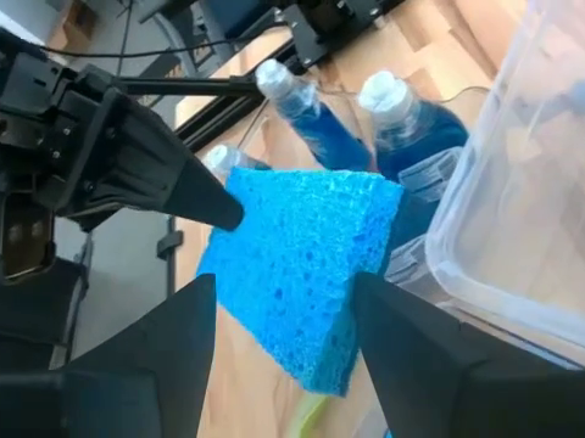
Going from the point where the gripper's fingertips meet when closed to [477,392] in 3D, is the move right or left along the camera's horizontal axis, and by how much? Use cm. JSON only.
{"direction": "right", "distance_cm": 2.8}

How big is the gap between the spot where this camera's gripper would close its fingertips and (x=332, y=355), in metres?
0.03

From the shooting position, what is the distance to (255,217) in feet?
0.58

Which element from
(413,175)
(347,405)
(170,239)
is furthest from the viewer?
(170,239)

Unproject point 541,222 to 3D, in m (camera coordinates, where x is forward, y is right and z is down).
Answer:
(0.346, 0.203, 0.003)

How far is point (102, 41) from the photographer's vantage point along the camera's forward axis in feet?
14.15

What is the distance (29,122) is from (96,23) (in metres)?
5.79

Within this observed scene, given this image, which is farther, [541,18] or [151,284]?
[151,284]

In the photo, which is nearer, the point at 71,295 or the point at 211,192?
the point at 211,192

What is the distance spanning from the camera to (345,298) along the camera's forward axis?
0.418 ft

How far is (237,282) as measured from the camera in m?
0.17

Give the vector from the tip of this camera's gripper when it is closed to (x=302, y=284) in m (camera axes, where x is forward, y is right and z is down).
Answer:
(0.033, 0.005, 0.004)

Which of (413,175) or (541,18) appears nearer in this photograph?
(541,18)

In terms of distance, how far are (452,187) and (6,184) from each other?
0.741 ft

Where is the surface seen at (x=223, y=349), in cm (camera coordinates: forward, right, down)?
(47.7, -8.5, 16.0)

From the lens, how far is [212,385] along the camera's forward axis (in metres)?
0.46

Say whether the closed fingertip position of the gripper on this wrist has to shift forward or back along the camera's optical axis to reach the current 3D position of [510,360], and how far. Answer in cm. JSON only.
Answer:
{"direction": "back", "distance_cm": 4.6}

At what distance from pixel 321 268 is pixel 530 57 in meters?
0.21

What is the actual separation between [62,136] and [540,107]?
0.40 metres

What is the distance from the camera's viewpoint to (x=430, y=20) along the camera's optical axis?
20.15 inches

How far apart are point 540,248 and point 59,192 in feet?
1.14

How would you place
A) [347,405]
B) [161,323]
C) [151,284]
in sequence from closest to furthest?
[161,323]
[347,405]
[151,284]

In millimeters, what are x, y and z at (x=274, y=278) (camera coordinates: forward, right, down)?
(154, -7, 23)

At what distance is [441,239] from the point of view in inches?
8.92

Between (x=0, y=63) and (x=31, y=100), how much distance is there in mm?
19

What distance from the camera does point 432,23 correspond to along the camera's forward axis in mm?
508

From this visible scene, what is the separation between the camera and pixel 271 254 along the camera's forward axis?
161mm
